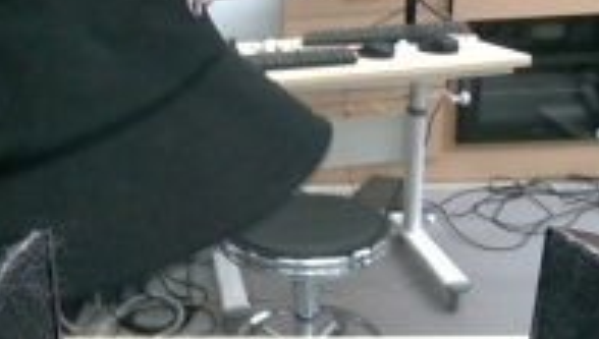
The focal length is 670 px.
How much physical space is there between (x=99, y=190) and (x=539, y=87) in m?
2.67

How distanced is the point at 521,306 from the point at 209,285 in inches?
33.21

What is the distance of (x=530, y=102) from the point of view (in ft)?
8.95

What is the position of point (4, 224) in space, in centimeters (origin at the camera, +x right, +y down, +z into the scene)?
(-10.5, 1.9, 22.5)

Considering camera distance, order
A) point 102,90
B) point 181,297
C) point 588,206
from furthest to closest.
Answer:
point 588,206 > point 181,297 > point 102,90

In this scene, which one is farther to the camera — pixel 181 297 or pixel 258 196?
pixel 181 297

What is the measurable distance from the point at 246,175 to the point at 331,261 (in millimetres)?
889

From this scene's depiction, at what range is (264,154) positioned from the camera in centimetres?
27.5

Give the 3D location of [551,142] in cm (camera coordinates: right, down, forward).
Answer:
(96.2, -9.6, 271.0)

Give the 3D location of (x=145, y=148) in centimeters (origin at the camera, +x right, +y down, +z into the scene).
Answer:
(-6.1, -0.8, 26.0)

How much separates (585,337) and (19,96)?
22.2 centimetres

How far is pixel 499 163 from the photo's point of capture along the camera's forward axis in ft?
8.94

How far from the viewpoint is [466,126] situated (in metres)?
2.75

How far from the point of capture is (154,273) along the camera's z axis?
219 millimetres

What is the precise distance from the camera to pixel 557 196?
256.2 centimetres

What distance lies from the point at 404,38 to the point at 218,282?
81.9cm

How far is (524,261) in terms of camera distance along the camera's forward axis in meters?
2.07

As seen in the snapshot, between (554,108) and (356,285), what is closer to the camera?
(356,285)

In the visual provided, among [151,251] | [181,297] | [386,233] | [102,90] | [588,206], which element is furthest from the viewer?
[588,206]

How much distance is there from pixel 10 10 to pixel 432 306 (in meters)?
1.67

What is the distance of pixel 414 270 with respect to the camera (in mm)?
2023

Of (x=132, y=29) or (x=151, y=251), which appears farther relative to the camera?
(x=132, y=29)

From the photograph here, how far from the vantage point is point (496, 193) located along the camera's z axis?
2.61 meters
